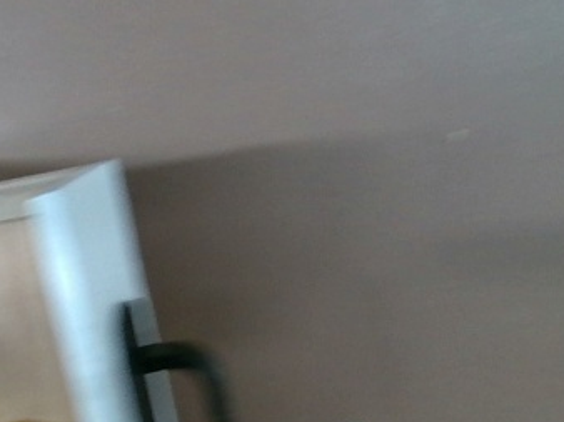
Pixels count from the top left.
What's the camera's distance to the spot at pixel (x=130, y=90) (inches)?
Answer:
about 14.8 inches
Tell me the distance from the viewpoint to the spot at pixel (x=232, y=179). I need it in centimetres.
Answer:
about 38.6 centimetres
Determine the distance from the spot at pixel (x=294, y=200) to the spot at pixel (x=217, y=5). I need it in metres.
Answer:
about 0.121 metres
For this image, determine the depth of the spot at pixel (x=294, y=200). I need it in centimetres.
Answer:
about 38.8 centimetres
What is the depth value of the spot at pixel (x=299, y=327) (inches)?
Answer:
about 15.9 inches
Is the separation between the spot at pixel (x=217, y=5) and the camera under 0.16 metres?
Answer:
no
